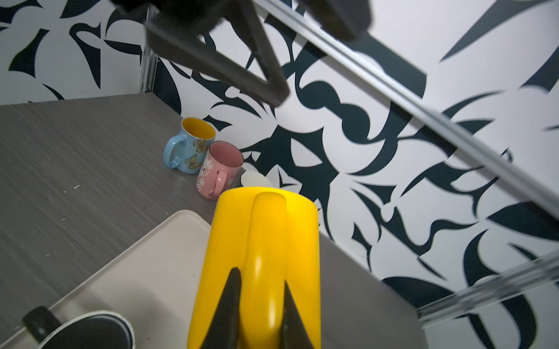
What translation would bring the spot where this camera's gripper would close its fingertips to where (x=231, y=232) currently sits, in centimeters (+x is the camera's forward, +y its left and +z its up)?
(1.9, 1.9, 2.0)

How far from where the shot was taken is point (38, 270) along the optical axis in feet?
0.890

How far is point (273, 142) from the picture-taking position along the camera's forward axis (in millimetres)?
634

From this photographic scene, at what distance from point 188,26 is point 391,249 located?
2.374 ft

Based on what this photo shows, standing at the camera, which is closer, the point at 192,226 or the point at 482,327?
the point at 192,226

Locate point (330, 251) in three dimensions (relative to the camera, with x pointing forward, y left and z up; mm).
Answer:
(598, -195, -214)

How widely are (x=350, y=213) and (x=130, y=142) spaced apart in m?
0.652

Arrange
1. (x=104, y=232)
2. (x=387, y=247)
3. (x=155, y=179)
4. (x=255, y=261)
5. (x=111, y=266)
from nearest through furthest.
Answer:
(x=255, y=261) → (x=111, y=266) → (x=104, y=232) → (x=155, y=179) → (x=387, y=247)

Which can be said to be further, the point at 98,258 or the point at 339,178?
the point at 339,178

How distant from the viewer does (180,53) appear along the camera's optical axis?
0.105 m

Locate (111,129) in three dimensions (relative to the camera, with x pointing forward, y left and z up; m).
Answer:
(0.498, 0.393, 0.112)

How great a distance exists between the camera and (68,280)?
0.278m

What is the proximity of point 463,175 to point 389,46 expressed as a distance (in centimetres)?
33.9

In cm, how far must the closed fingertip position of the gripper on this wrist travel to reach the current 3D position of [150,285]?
31.6

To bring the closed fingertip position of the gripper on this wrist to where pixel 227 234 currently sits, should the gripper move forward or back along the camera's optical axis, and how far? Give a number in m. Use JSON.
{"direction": "forward", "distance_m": 0.019}

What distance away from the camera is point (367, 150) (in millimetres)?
537

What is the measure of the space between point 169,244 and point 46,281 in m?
0.160

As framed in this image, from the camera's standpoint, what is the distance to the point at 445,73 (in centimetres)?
41.8

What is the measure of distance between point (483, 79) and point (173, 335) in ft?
2.356

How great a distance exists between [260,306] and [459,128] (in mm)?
565

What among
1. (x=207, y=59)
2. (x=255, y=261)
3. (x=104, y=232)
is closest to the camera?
(x=255, y=261)

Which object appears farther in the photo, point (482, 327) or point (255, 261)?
point (482, 327)

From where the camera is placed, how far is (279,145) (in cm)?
63.0

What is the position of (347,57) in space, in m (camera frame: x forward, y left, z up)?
(0.458, -0.190, 0.261)

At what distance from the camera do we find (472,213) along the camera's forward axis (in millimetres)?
496

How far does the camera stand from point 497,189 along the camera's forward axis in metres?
0.458

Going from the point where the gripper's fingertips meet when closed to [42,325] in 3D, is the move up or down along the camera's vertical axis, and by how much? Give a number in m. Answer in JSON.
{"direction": "down", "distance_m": 0.085}
